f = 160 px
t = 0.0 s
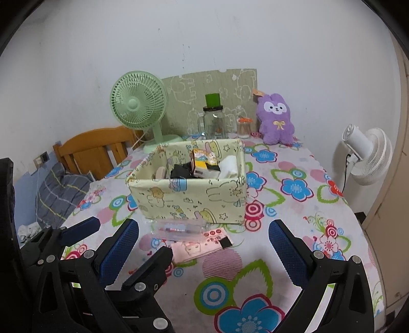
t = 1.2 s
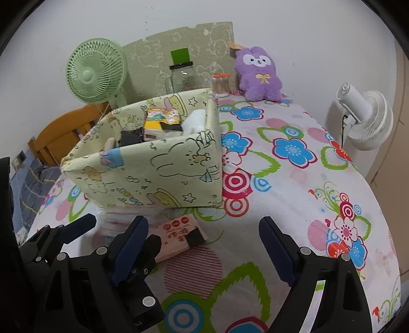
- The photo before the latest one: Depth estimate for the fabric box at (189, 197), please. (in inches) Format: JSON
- {"estimate_in": 9.3}
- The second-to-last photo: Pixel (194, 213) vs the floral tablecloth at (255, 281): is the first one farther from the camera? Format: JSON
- {"estimate": true}
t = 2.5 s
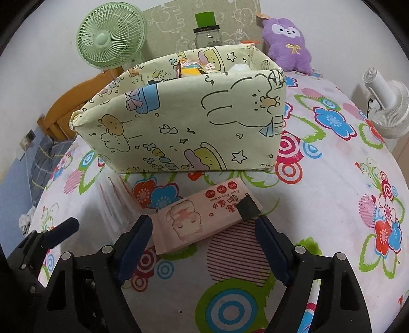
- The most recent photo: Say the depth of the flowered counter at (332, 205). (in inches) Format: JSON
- {"estimate_in": 4.3}
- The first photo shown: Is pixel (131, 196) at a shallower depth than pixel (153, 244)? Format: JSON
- {"estimate": false}
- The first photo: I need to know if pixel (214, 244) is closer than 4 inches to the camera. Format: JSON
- {"estimate": false}
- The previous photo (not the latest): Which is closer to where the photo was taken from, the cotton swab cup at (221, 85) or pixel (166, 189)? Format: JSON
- {"estimate": "pixel (166, 189)"}
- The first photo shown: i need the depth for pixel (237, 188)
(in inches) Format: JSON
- {"estimate_in": 8.4}
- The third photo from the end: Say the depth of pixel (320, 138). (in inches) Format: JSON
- {"estimate_in": 23.6}
